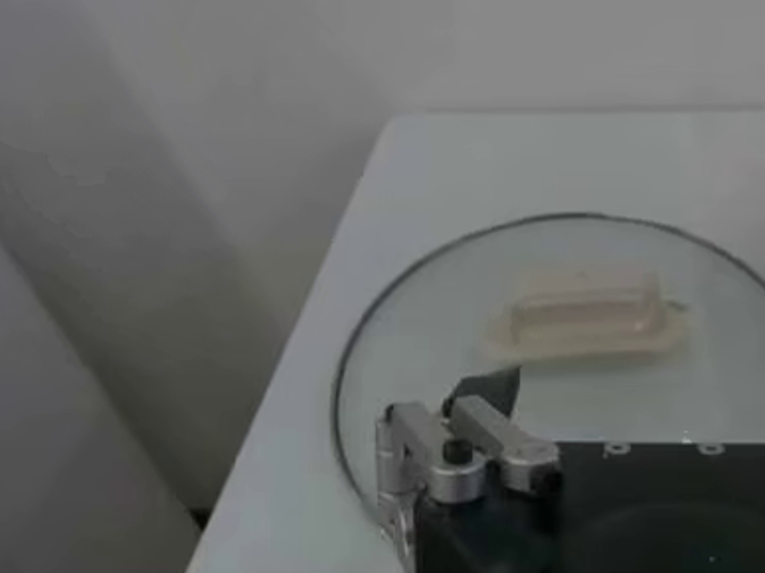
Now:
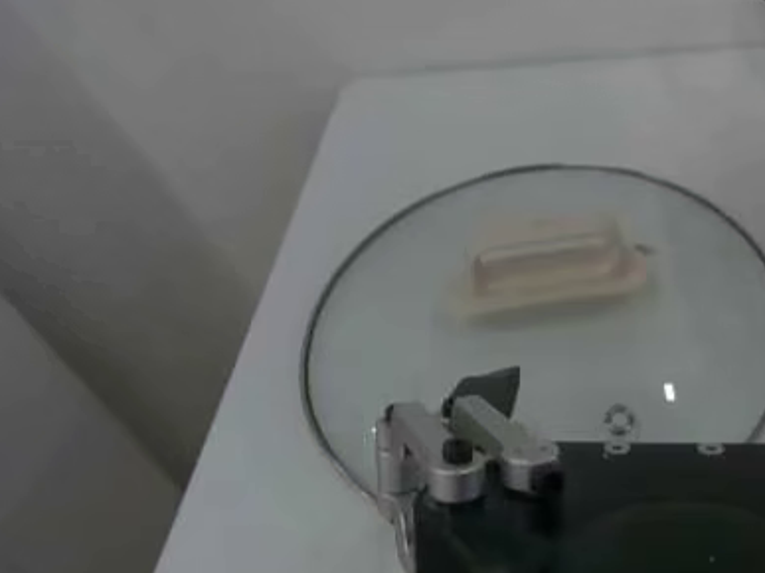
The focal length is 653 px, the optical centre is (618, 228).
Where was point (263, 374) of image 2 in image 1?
[294, 404]
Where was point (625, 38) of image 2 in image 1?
[666, 93]
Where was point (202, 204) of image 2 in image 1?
[240, 225]
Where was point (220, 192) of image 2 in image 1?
[258, 214]
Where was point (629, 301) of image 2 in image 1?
[660, 358]
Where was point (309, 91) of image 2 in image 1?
[355, 124]
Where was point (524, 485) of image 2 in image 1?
on the gripper
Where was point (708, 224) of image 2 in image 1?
[742, 285]
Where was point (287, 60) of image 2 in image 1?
[338, 92]
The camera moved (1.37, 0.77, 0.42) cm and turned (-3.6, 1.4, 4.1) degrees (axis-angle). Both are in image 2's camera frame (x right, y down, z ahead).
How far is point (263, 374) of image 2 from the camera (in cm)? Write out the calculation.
Same point in image 1: (294, 404)
Lens distortion: small
Without the rotation = (294, 404) rotated by (3.6, -1.4, -4.1) degrees = (291, 386)
Disparity in x = 291 - 263 = 28 px
Pixels from centre = 291 - 618 = -327 px
Depth = (focal length * move right - pixels from centre * move ahead) / disparity = (653 * 1.37 - (-327) * 0.42) / 28 = (894.61 - (-137.34)) / 28 = 1031.95 / 28 = 36.9 cm
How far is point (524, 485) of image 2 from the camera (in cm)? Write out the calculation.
Same point in image 1: it moves with the camera, so can't triangulate
Depth: about 14.5 cm
